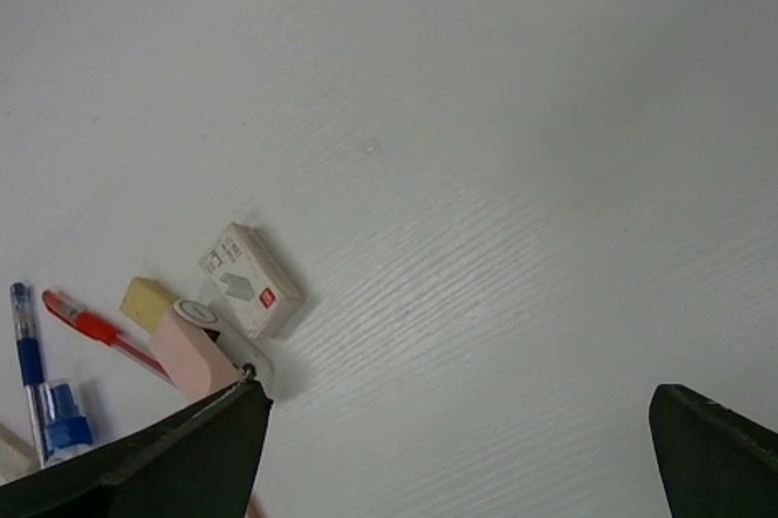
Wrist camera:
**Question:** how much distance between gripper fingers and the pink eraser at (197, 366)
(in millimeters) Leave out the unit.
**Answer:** 200

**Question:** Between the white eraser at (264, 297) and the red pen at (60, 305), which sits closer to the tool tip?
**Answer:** white eraser

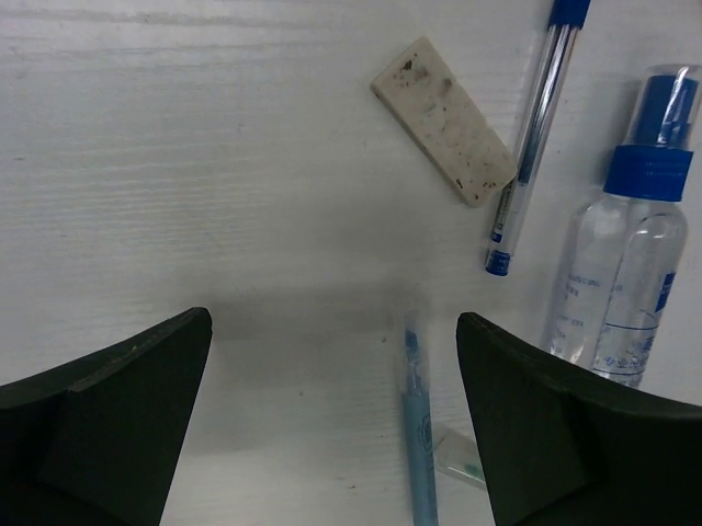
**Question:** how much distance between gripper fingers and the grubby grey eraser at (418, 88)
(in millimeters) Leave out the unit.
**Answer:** 80

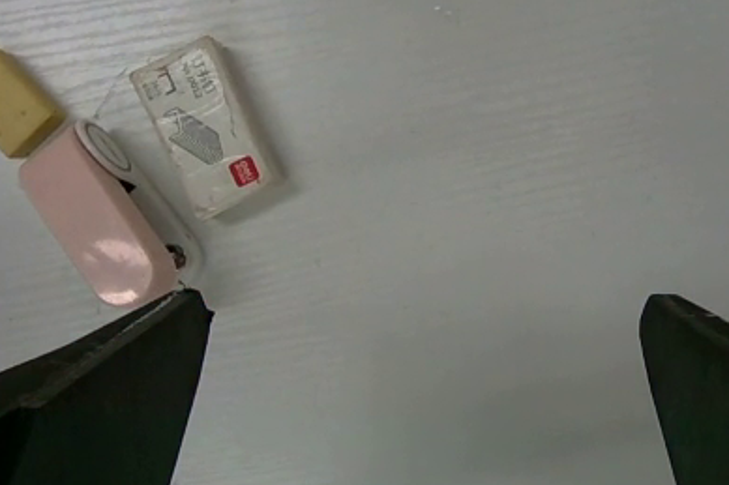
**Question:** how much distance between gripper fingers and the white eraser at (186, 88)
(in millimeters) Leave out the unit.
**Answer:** 135

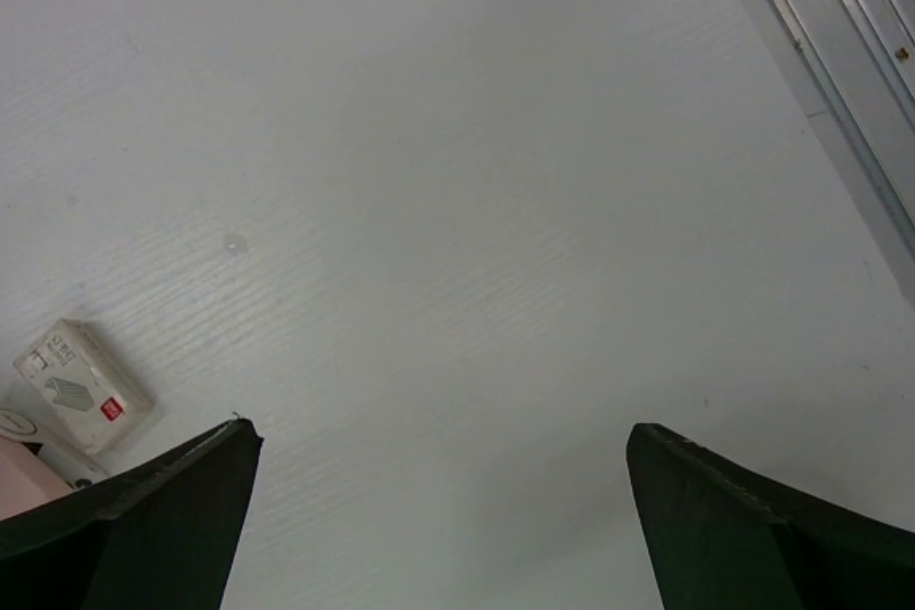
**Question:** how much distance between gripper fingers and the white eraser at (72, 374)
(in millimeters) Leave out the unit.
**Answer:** 200

